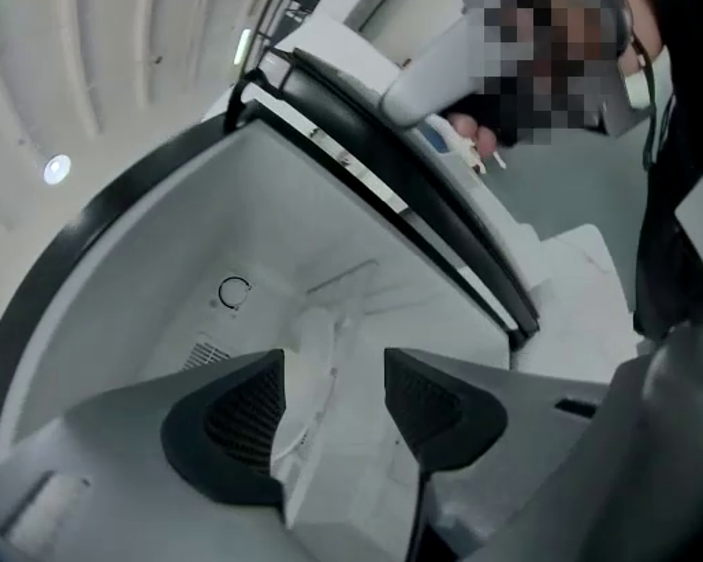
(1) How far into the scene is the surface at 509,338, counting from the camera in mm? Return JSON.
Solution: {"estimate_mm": 303}
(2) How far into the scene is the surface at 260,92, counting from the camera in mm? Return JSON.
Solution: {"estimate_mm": 95}
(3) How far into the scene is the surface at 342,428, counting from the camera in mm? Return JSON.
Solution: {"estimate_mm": 299}
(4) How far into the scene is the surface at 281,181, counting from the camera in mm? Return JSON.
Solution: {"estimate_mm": 142}
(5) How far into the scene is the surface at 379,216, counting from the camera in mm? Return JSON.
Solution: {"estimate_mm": 162}
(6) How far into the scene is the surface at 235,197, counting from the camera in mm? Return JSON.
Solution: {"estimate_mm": 158}
